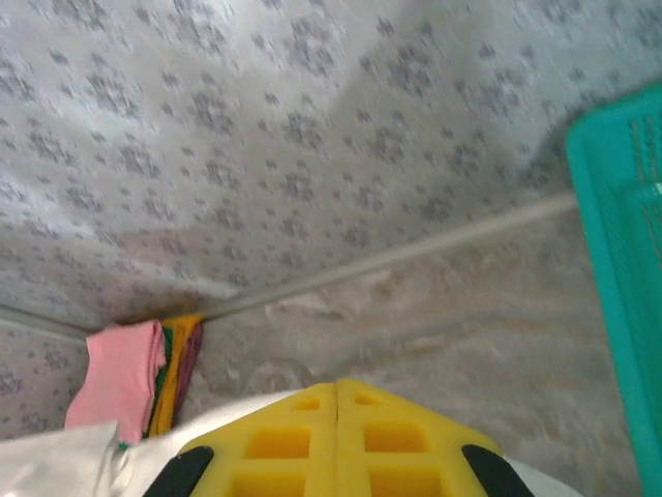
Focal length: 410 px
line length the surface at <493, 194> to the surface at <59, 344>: 86.0 cm.
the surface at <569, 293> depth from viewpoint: 40.5 cm.
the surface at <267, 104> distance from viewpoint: 36.7 cm.
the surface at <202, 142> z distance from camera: 40.8 cm.
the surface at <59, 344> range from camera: 81.5 cm.
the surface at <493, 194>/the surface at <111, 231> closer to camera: The surface at <493, 194>.
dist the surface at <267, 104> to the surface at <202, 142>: 8.6 cm.
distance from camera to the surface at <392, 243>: 56.9 cm.
